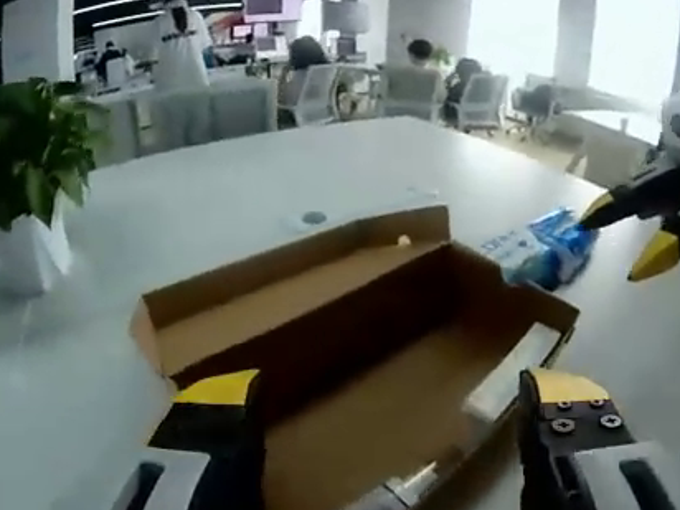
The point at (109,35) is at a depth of 4.3 meters.
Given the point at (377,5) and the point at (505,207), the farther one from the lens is the point at (377,5).
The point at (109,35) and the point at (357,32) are 4.6 meters apart.
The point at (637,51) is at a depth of 2.6 meters.
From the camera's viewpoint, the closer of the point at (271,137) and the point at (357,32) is the point at (271,137).
